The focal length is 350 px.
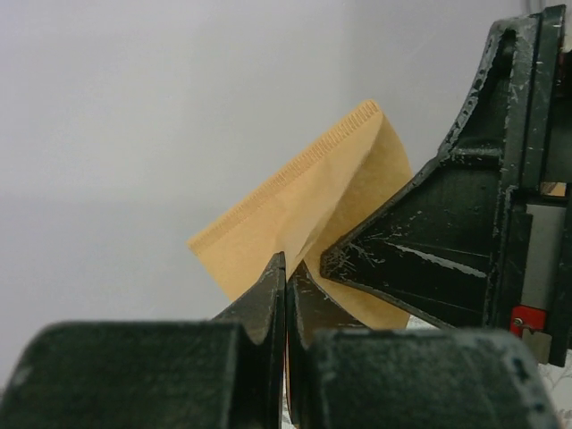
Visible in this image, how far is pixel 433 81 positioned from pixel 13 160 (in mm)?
713

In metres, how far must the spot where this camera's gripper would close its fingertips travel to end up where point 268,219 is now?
0.024

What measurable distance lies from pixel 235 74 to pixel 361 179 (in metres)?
0.441

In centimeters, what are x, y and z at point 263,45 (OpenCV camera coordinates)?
(-4.2, -25.6, 52.4)

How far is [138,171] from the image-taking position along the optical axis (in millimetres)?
525

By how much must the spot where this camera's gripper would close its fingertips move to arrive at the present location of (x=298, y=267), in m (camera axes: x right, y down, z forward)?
(0.005, -0.001, -0.026)

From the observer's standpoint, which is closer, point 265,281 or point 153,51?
point 265,281

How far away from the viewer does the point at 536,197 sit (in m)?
0.099

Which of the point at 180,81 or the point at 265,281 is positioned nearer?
the point at 265,281

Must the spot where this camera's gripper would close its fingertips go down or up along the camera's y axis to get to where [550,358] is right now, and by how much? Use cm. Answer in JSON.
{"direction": "down", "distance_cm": 2.1}

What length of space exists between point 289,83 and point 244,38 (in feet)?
0.320

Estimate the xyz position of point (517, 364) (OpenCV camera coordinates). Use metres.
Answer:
(0.020, 0.013, 0.031)

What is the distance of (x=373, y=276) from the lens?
15.0 centimetres

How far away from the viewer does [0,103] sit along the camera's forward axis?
1.394 feet

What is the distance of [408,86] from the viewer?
670 millimetres

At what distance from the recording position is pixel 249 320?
0.079 meters

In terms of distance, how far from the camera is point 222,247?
171mm

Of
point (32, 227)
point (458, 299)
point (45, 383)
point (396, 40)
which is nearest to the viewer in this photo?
point (45, 383)

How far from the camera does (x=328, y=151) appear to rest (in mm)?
153

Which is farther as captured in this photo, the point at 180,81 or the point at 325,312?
the point at 180,81

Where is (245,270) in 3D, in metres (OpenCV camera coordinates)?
(-0.022, 0.026, 0.164)

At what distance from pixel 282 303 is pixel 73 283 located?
1.909ft

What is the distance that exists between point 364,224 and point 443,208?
0.034m

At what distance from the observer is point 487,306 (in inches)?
4.47

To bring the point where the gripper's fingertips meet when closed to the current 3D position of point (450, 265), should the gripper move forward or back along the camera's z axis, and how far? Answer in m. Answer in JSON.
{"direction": "back", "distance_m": 0.023}

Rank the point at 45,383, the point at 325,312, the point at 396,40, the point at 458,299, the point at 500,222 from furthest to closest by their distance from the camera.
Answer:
the point at 396,40
the point at 458,299
the point at 500,222
the point at 325,312
the point at 45,383

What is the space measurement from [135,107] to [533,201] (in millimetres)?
505
